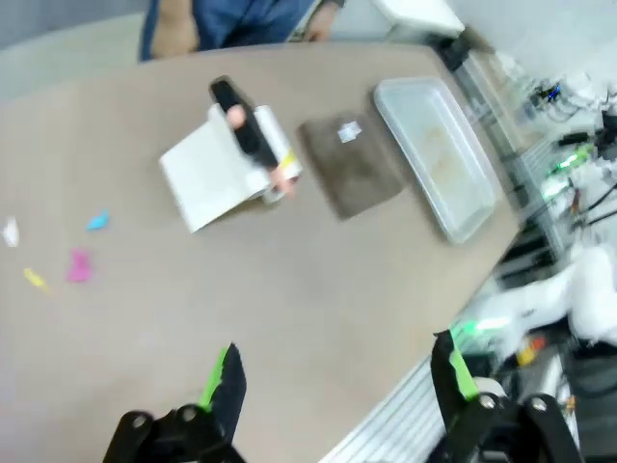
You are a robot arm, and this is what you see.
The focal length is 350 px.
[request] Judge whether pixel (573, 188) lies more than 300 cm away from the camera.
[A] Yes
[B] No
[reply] B
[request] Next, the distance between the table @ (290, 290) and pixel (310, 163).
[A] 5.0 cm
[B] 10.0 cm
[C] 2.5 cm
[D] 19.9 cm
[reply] D
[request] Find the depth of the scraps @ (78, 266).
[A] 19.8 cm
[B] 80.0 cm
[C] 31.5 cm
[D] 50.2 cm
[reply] C
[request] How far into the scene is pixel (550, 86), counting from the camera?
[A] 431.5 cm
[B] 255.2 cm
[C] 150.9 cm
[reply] C
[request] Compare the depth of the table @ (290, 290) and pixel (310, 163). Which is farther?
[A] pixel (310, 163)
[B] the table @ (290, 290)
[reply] A
